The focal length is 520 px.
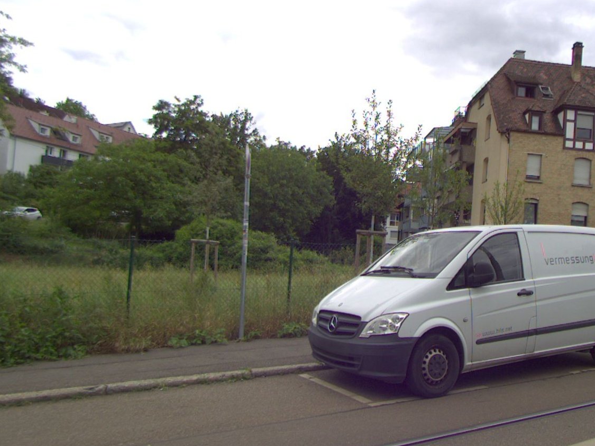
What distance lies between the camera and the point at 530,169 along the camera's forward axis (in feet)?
112

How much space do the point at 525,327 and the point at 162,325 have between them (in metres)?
5.21

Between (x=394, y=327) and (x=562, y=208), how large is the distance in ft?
110

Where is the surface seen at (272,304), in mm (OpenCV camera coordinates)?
(-402, 1322, 8814)

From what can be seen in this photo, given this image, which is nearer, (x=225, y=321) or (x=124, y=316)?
(x=124, y=316)

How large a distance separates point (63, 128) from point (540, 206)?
7164 centimetres

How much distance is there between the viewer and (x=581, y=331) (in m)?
6.42

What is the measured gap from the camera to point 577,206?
1337 inches

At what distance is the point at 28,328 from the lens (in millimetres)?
7122

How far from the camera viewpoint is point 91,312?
7.79 metres

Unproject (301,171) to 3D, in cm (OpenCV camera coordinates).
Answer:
(48, -497, 5284)

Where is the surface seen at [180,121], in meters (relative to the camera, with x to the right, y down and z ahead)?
(-10.54, -8.85, 49.33)

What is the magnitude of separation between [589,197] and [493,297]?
33.3 meters

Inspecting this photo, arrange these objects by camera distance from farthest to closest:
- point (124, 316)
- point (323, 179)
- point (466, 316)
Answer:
1. point (323, 179)
2. point (124, 316)
3. point (466, 316)

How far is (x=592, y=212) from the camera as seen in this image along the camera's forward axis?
33.8 meters

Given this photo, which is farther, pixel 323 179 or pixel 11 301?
pixel 323 179

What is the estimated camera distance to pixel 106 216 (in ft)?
153

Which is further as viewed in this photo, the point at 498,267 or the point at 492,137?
the point at 492,137

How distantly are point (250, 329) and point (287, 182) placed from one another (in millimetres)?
41842

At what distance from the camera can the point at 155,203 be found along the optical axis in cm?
4211

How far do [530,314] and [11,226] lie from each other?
36.0 metres

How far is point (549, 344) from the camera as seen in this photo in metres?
6.14

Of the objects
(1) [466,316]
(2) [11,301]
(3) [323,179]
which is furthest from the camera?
(3) [323,179]
